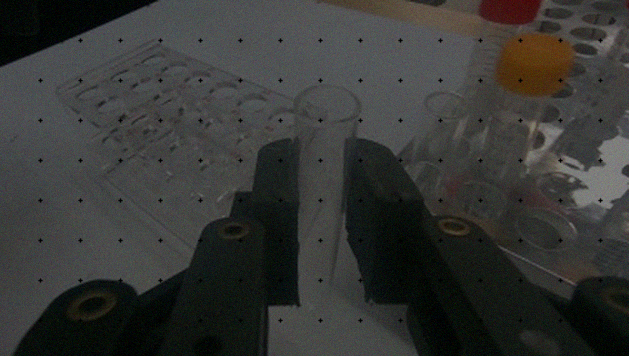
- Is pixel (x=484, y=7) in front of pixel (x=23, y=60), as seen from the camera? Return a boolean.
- True
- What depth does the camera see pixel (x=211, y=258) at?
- 6.2 centimeters.
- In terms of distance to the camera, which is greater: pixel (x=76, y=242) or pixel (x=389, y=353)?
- Pixel (x=76, y=242).
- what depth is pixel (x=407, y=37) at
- 40.4 centimeters.
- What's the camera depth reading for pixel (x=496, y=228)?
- 14.2 centimeters.
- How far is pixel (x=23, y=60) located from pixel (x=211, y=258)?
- 49.4 centimeters.
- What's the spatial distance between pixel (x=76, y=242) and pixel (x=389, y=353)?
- 20.0 centimeters.
